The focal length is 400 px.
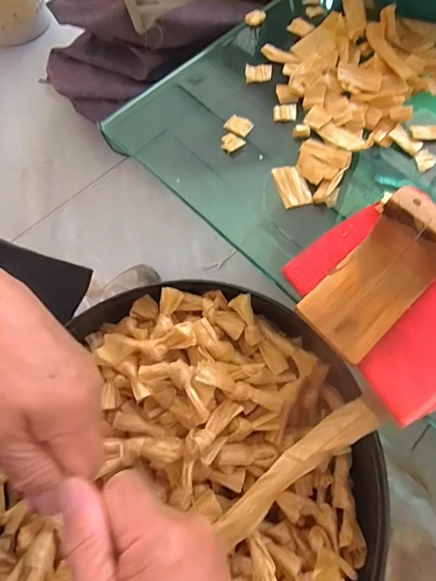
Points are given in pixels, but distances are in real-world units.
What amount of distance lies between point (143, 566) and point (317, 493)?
0.21 m

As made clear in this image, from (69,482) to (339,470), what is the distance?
23.9cm

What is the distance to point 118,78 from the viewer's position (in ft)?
2.41

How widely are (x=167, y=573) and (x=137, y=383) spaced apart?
0.513 ft

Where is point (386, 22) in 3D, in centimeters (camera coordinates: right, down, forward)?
(19.0, -30.1, 39.2)

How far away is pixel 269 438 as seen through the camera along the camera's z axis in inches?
14.58

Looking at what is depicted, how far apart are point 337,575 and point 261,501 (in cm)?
7.3

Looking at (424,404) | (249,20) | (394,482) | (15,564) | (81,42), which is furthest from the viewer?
(81,42)

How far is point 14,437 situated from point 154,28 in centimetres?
60.5

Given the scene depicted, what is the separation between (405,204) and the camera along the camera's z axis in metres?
0.26

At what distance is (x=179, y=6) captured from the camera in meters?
0.61

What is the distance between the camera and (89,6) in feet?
2.21

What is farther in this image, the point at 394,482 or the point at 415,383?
the point at 394,482

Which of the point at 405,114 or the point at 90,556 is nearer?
the point at 90,556

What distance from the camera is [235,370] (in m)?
0.38

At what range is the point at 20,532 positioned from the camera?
0.36 meters

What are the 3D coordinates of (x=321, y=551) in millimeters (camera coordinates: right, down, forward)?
(82, 195, 348)

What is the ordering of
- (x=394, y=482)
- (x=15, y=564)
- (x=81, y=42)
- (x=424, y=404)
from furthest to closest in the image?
(x=81, y=42) → (x=394, y=482) → (x=15, y=564) → (x=424, y=404)

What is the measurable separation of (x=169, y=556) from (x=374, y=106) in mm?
393

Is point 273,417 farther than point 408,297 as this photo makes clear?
Yes

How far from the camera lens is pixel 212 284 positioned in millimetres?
394

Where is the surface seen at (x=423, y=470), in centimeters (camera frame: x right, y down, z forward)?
(30.4, 25.5, 62.5)

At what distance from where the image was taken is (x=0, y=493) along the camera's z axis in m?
0.38
